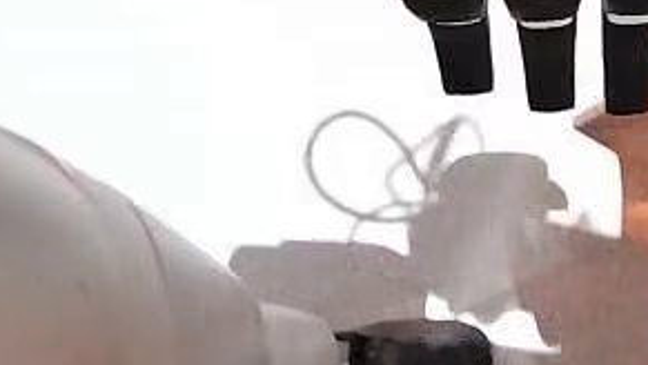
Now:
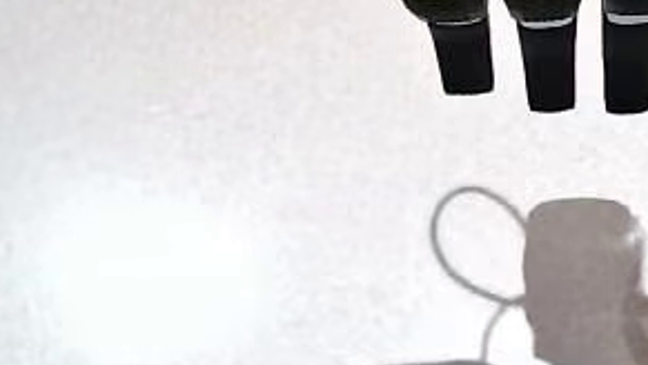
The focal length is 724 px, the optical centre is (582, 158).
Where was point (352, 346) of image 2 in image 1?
[246, 169]
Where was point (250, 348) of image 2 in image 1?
[144, 145]
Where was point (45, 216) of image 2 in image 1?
out of view
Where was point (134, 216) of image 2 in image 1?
out of view
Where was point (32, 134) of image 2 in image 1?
out of view
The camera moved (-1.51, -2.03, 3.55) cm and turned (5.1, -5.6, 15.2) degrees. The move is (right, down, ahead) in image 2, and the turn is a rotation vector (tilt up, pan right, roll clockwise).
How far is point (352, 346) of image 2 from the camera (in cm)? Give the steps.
Same point in image 1: (246, 169)
Lens distortion: small
Corrected for the turn = (246, 169) rotated by (-5.1, 5.6, -15.2) degrees = (347, 308)
Shift in y = 308 - 346 = -38 px
Pixels from centre = 308 - 158 = 150 px
Depth = (focal length · move down - pixels from centre · move ahead) / shift = (724 · (-2.03) - 150 · 3.55) / (-38) = (-1469.72 - 532.5) / (-38) = -2002.22 / (-38) = 52.7 cm
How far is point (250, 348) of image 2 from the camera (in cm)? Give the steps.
Same point in image 1: (144, 145)
Lens distortion: small
Corrected for the turn = (144, 145) rotated by (-5.1, 5.6, -15.2) degrees = (251, 309)
Shift in y = 309 - 348 = -39 px
Pixels from centre = 309 - 158 = 151 px
Depth = (focal length · move down - pixels from centre · move ahead) / shift = (724 · (-2.03) - 151 · 3.55) / (-39) = (-1469.72 - 536.05) / (-39) = -2005.77 / (-39) = 51.4 cm
